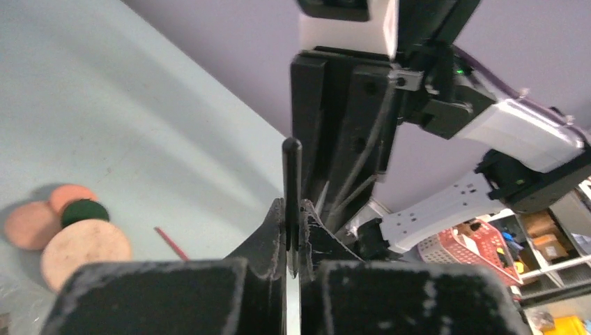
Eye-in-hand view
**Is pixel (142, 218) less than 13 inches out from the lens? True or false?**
false

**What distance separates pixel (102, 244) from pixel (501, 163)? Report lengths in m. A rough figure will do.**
0.55 meters

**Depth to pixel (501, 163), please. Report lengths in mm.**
431 millimeters

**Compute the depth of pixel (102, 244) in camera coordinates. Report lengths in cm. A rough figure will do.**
36 centimeters

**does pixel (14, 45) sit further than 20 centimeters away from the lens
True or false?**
true

